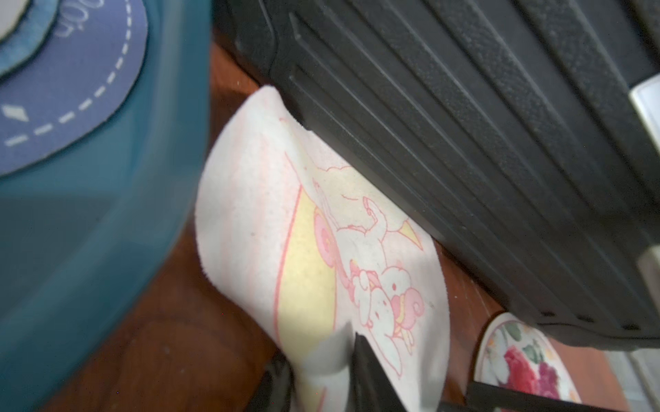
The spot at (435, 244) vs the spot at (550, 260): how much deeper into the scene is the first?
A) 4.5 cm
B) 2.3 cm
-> A
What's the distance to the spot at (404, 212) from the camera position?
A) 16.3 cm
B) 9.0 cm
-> A
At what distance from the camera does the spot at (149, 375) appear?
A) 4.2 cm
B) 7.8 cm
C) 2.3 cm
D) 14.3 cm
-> B
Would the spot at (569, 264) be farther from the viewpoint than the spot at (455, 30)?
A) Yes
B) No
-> A
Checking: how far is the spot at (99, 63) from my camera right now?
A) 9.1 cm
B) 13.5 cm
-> A
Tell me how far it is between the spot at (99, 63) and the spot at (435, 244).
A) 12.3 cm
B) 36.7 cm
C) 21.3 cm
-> C
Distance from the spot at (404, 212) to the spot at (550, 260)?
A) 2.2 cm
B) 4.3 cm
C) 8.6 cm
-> C
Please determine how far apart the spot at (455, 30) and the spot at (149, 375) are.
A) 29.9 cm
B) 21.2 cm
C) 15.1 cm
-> C
